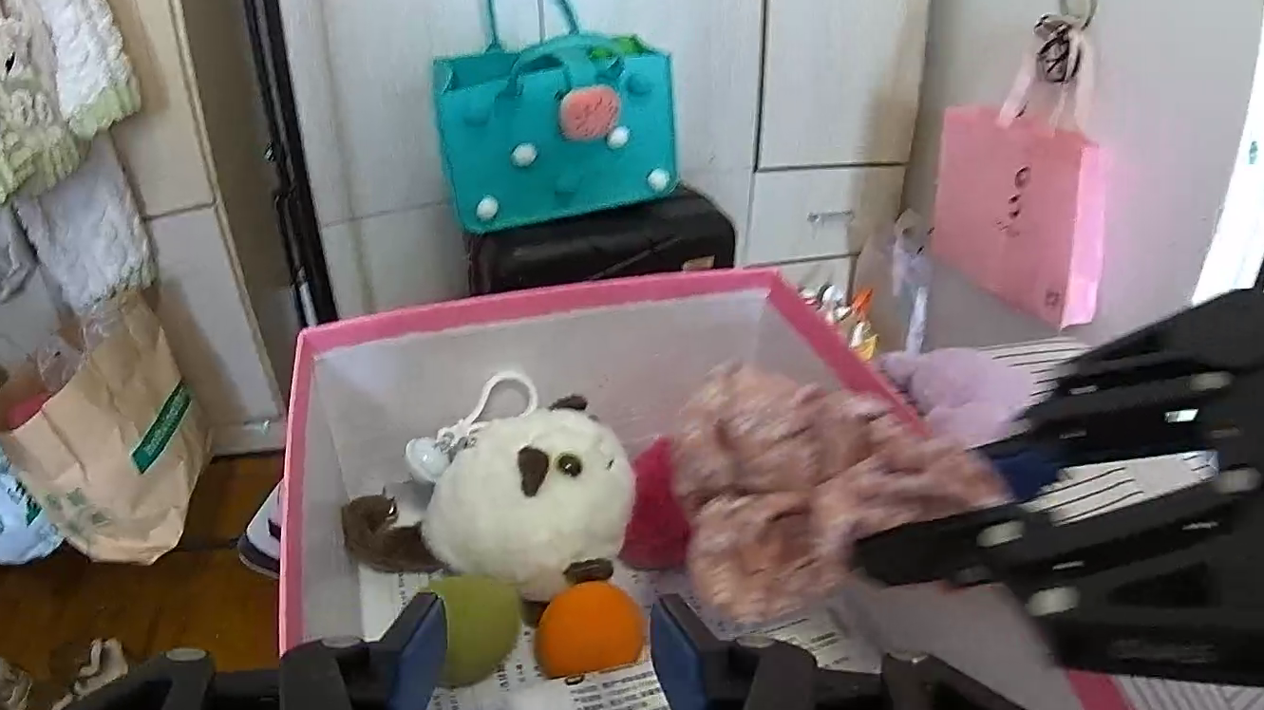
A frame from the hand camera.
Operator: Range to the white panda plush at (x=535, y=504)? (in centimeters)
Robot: 25.4 centimeters
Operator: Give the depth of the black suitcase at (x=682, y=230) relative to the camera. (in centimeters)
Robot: 90.2 centimeters
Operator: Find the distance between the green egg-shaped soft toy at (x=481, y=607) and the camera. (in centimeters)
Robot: 24.8 centimeters
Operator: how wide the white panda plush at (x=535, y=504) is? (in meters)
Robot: 0.076 meters
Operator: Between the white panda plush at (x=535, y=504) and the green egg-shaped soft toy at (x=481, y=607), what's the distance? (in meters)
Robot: 0.041 meters
